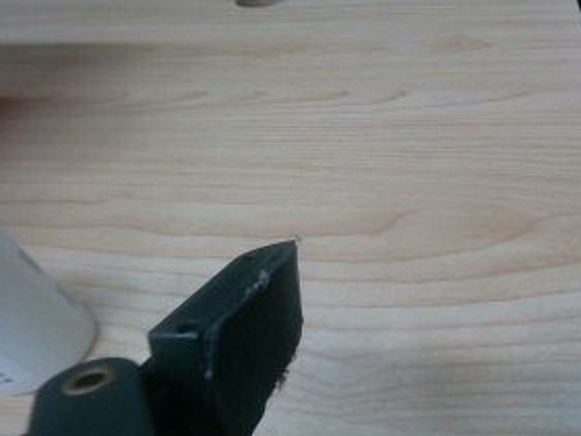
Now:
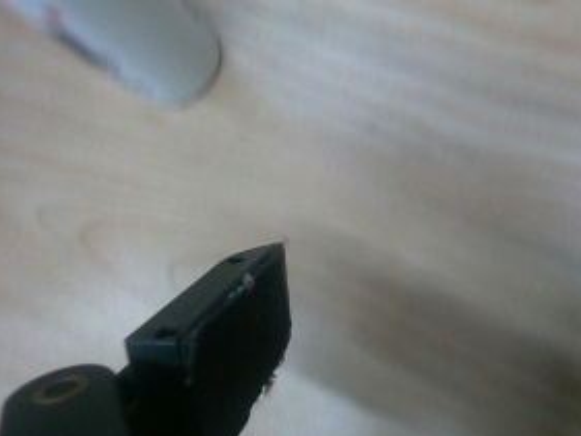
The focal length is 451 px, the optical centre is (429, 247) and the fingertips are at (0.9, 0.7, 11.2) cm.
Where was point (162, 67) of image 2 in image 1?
[32, 347]
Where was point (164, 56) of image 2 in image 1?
[35, 337]
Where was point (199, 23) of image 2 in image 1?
[76, 310]
